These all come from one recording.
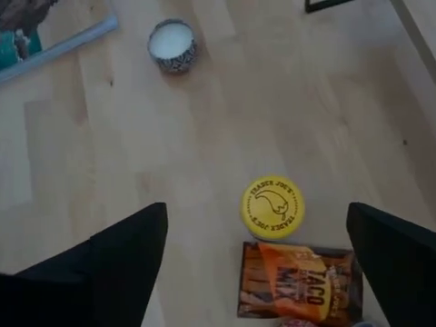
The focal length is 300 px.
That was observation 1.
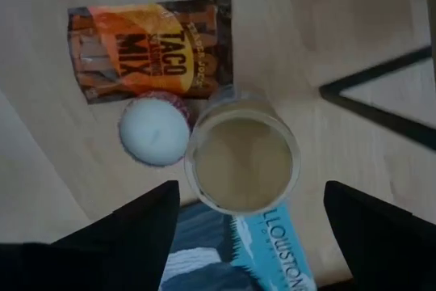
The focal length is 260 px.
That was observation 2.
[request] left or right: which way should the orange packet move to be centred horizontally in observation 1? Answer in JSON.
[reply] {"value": "left"}
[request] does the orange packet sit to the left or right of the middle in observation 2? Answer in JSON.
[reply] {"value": "left"}
